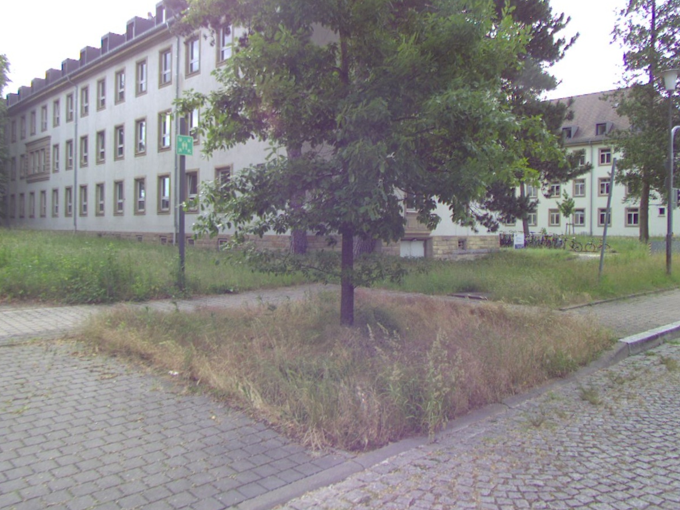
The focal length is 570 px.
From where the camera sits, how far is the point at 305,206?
891 centimetres

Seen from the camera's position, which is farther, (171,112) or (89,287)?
(89,287)

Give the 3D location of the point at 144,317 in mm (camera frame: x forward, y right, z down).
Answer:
(7562, -2667, 817)

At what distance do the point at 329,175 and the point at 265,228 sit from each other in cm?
248

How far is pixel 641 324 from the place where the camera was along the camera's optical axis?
879 cm

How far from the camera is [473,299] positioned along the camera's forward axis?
9518 millimetres

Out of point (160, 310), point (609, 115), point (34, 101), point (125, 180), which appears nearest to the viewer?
point (160, 310)

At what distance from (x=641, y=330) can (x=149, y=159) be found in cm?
2888

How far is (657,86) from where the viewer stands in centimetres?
4356

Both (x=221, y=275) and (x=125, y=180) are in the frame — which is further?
(x=125, y=180)

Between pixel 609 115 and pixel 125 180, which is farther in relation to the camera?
pixel 609 115

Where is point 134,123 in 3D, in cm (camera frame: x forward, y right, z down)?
(3319, -1256, -767)

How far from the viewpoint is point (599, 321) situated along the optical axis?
8.06 m

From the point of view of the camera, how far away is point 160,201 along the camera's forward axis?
31.4 metres

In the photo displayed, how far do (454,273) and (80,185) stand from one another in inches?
1358

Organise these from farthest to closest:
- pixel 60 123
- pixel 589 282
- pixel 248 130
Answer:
pixel 60 123
pixel 589 282
pixel 248 130

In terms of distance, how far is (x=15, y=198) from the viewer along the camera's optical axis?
165ft

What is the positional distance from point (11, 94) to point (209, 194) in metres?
59.2

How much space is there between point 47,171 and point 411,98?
146ft

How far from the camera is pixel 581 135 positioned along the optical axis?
236 feet

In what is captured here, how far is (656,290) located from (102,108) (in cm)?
3415

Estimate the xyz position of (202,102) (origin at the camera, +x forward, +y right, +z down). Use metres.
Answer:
(7.31, -1.83, -1.95)

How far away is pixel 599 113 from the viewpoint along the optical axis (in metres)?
73.9
